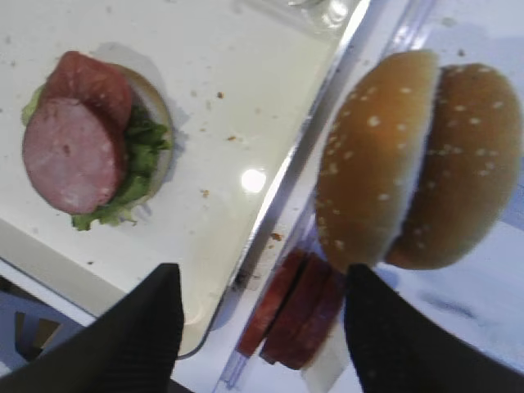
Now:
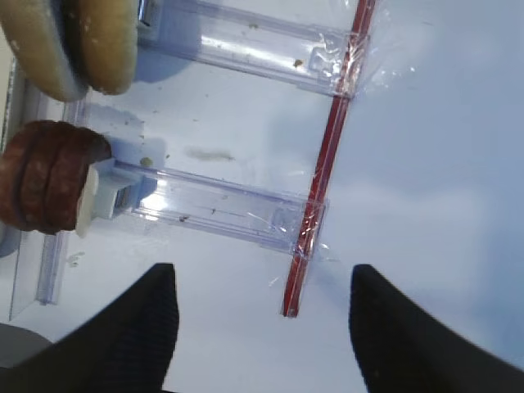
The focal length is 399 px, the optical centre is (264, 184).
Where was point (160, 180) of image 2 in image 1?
hidden
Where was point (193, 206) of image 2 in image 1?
hidden
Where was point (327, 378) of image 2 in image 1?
out of view
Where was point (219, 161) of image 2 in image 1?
[455, 314]
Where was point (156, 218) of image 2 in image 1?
hidden
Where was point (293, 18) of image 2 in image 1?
out of view
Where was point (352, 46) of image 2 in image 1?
out of view
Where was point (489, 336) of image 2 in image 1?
out of view
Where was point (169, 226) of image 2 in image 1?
hidden
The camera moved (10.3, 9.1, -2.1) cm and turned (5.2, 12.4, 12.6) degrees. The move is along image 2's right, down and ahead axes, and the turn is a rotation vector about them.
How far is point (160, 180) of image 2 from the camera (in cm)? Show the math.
In image 1: hidden, so can't triangulate
Estimated depth ≈ 26.7 cm
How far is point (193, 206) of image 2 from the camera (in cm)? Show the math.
In image 1: hidden, so can't triangulate
Estimated depth ≈ 26.9 cm
